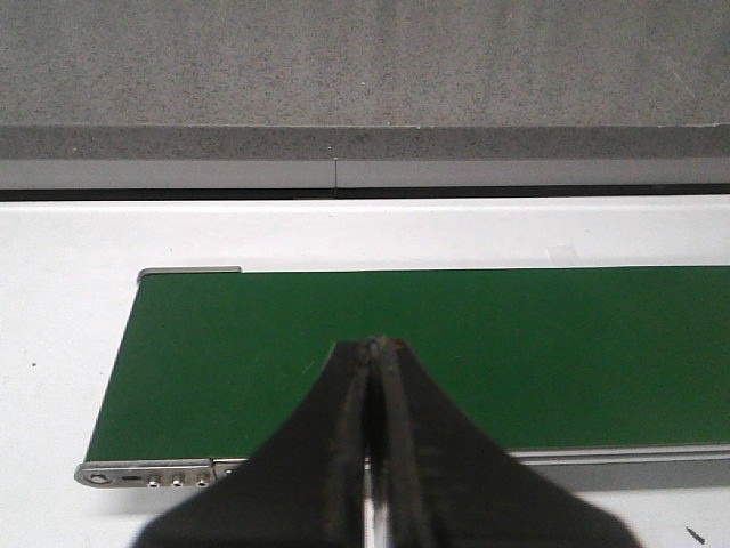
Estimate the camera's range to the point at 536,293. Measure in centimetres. 43.7cm
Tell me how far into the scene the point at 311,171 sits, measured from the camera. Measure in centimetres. 59.0cm
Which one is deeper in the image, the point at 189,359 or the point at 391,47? the point at 391,47
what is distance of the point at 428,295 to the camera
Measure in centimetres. 43.4cm
